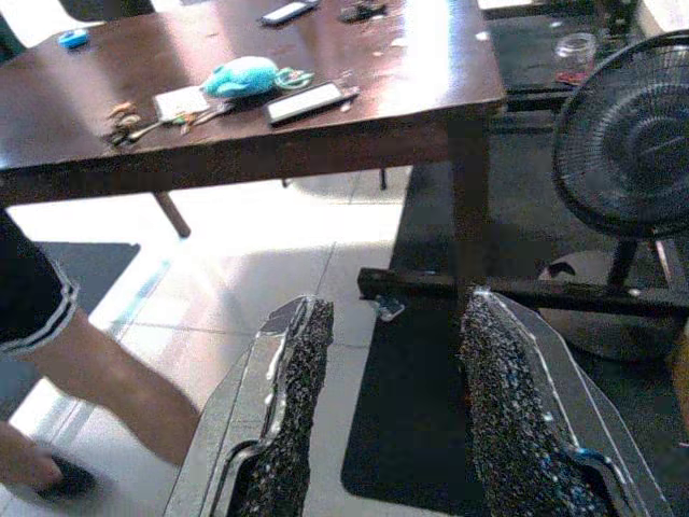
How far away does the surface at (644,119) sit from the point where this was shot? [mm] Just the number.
672
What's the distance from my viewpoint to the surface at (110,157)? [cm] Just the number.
54
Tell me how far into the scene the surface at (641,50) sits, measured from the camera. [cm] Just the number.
64
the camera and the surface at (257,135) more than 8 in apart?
Yep.
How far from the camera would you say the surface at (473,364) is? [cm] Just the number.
10
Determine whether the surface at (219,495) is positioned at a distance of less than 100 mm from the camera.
Yep.
